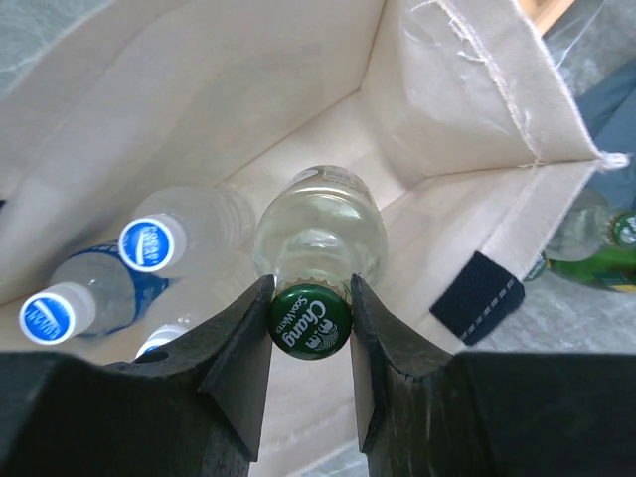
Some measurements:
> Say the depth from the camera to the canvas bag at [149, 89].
0.207 metres.
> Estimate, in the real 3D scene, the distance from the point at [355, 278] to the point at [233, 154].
0.273 metres.
